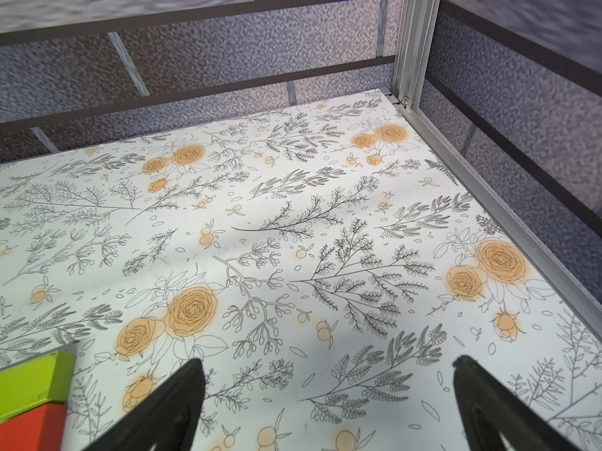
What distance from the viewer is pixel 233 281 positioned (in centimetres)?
22.1

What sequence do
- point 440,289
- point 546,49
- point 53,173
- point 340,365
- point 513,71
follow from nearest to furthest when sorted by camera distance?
point 340,365
point 440,289
point 546,49
point 513,71
point 53,173

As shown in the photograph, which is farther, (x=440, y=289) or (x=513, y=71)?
(x=513, y=71)

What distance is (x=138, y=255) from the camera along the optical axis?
0.252m

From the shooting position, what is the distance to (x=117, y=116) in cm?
39.7

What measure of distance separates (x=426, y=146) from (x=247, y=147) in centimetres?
22.7

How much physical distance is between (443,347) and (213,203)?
0.805 ft

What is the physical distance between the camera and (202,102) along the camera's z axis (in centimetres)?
40.6

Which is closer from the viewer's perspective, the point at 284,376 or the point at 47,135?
the point at 284,376

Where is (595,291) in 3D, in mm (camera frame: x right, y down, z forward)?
(276, 57, 209)

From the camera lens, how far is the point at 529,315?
0.169m

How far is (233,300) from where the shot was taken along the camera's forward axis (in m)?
0.211

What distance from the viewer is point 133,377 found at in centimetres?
18.6

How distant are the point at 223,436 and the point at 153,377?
0.064m

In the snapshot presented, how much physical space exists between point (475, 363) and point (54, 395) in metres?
0.239

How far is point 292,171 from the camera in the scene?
0.983 ft

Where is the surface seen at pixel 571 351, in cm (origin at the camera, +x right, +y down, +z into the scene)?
(18.3, 8.0, 15.2)

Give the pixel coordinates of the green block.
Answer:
(12,382)
